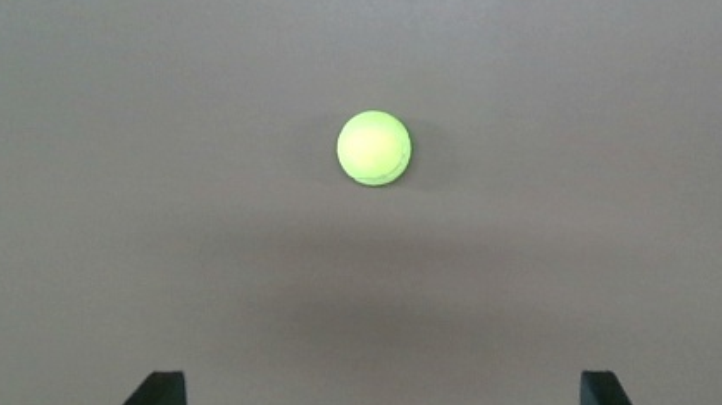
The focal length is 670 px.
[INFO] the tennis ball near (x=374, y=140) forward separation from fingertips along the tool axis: 417 mm
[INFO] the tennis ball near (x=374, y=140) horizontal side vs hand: left
